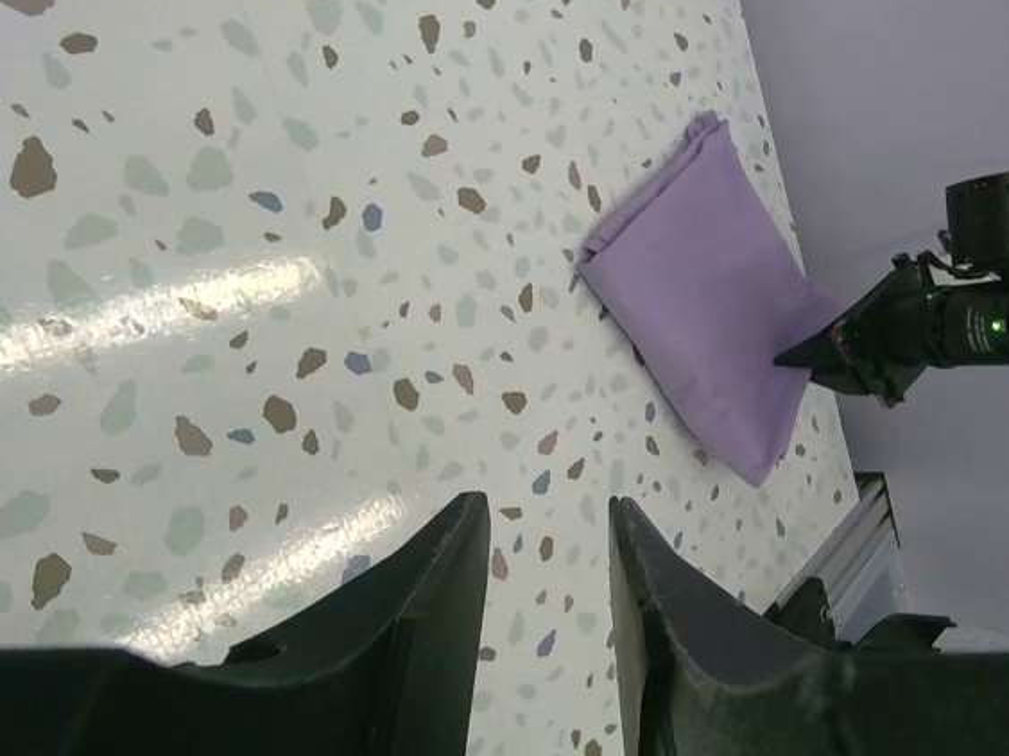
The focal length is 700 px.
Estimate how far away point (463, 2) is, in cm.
43.8
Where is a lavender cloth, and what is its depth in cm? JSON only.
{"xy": [690, 266], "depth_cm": 55.4}
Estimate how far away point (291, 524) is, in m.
0.339
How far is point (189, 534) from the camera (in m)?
0.307
